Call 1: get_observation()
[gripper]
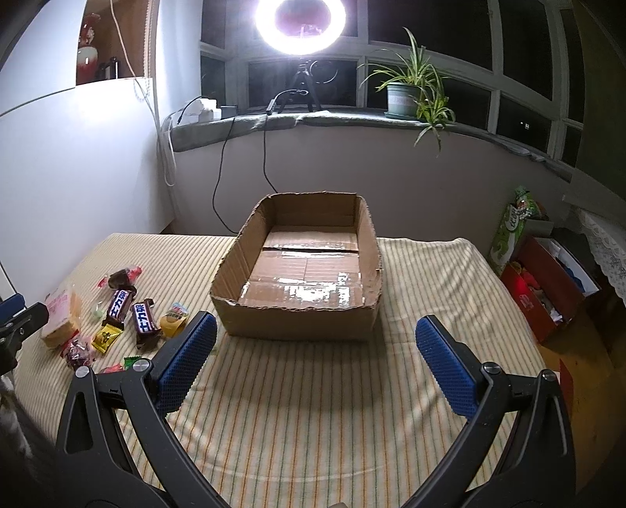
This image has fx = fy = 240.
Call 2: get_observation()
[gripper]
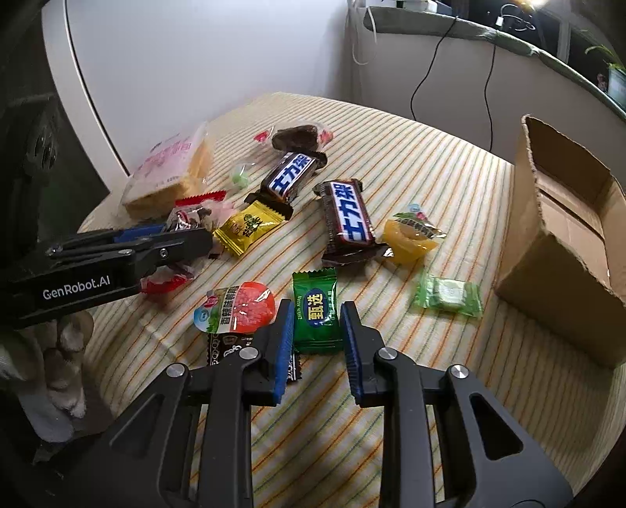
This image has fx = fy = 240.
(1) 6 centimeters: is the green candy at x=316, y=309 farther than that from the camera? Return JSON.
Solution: {"answer": true}
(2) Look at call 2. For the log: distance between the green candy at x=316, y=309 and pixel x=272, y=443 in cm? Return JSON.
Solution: {"answer_cm": 7.6}
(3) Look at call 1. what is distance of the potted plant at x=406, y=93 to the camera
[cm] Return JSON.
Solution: {"answer_cm": 54.2}
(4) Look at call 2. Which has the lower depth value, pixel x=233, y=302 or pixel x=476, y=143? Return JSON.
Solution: {"answer": "pixel x=233, y=302"}
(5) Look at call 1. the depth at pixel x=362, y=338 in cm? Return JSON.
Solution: {"answer_cm": 23.2}
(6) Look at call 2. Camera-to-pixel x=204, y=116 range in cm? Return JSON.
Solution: {"answer_cm": 34.5}
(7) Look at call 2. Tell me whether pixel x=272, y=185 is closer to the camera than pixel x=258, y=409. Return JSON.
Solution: {"answer": false}
